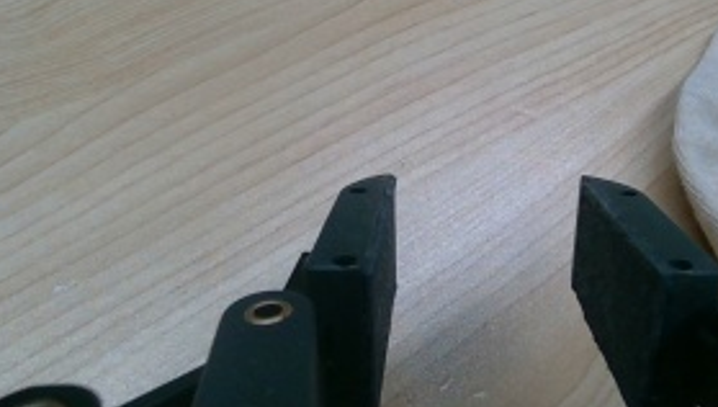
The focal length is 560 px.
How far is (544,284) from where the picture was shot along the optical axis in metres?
0.131

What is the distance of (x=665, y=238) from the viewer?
7.3 centimetres

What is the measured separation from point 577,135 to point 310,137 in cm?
7.8

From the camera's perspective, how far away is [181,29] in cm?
18.7

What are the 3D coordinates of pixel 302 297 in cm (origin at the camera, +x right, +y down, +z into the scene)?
(-0.7, 1.2, 7.3)

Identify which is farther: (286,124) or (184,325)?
(286,124)

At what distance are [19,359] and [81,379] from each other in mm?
14

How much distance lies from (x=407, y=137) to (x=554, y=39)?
68 millimetres

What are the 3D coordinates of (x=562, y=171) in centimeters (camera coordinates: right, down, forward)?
(5.7, -0.9, 15.0)

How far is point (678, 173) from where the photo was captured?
5.86 inches

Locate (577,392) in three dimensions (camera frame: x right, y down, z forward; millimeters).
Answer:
(47, 41, 116)

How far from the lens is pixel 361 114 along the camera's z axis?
0.539 ft

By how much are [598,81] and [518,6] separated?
4.3 centimetres

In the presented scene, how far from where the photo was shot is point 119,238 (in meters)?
0.142

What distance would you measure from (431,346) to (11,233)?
0.103m

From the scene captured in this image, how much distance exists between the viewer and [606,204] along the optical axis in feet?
0.276

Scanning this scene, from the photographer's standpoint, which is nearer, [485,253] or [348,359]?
[348,359]

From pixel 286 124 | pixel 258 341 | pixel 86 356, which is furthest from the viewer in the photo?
pixel 286 124

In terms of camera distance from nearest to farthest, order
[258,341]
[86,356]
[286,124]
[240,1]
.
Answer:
[258,341]
[86,356]
[286,124]
[240,1]

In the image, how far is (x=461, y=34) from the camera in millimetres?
184

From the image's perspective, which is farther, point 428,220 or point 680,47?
point 680,47

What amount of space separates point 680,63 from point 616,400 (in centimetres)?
12.1

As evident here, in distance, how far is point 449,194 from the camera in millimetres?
147
